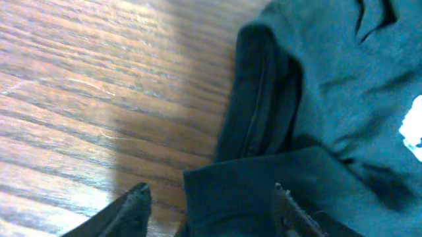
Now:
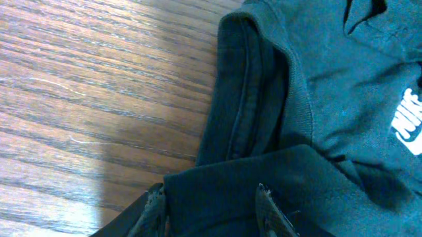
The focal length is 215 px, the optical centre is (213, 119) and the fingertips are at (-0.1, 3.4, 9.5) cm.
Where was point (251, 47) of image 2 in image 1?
[267, 54]
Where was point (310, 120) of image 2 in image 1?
[321, 123]
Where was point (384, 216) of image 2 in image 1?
[392, 216]
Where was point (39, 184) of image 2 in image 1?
[73, 173]
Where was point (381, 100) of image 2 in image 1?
[390, 107]
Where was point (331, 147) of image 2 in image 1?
[341, 150]
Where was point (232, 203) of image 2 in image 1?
[247, 199]
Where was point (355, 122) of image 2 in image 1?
[364, 127]
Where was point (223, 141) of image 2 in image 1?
[239, 141]
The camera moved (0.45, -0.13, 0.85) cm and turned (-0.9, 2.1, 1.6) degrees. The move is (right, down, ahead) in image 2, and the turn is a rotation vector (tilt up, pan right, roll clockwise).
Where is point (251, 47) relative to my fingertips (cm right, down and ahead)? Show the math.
In image 1: (267, 54)
Lens distortion: small
With the camera's turn undone = (267, 54) rotated by (0.9, -2.1, -1.6) degrees = (257, 49)
Disparity in x = 257 − 251 = 6 px, too small to triangulate
Estimated depth ≈ 10.7 cm
Right of the camera = (x − centre x) × depth ÷ focal length = (251 − 213) × 10.7 ÷ 215 = 1.9 cm
Down from the camera = (y − centre y) × depth ÷ focal length = (47 − 119) × 10.7 ÷ 215 = -3.6 cm
Offset = (right, down, depth) − fingertips = (1.9, -3.6, 10.7) − (-0.1, 3.4, 9.5) = (2.0, -7.0, 1.2) cm
Is that point where the fingertips would close? no
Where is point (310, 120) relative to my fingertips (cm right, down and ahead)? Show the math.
In image 1: (321, 123)
Lens distortion: small
With the camera's turn undone = (321, 123) rotated by (0.9, -2.1, -1.6) degrees = (311, 117)
Disparity in y = 117 − 120 = -3 px, too small to triangulate
Estimated depth ≈ 10.5 cm
Right of the camera = (x − centre x) × depth ÷ focal length = (310 − 213) × 10.5 ÷ 215 = 4.7 cm
Down from the camera = (y − centre y) × depth ÷ focal length = (120 − 119) × 10.5 ÷ 215 = 0.0 cm
Offset = (right, down, depth) − fingertips = (4.7, 0.0, 10.5) − (-0.1, 3.4, 9.5) = (4.8, -3.4, 1.0) cm
Is that point where the fingertips would close? no
